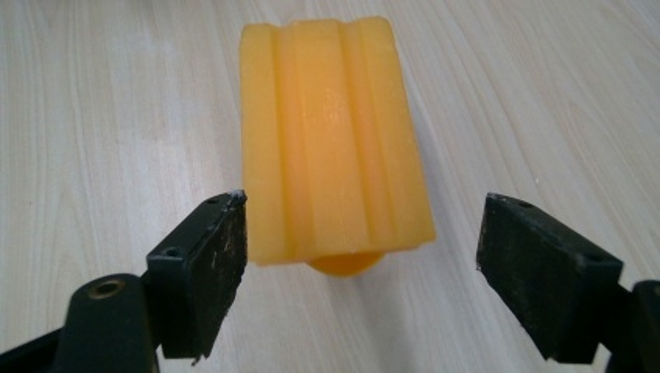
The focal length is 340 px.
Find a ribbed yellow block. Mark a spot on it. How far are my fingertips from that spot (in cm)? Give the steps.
Where the fingertips would meet: at (356, 206), depth ≈ 11.2 cm
Ribbed yellow block: at (333, 176), depth ≈ 13.4 cm
Ahead = object depth − fingertip depth = 13.4 − 11.2 = 2.2 cm
Right of the fingertips ≈ -0.7 cm
Down from the fingertips ≈ -1.0 cm
Straight-line distance = √(ahead² + right² + down²) = √(2.2² + (-0.7)² + (-1.0)²) = 2.5 cm
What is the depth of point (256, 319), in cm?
19.6
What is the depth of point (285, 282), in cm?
20.2
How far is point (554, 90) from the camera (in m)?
0.247
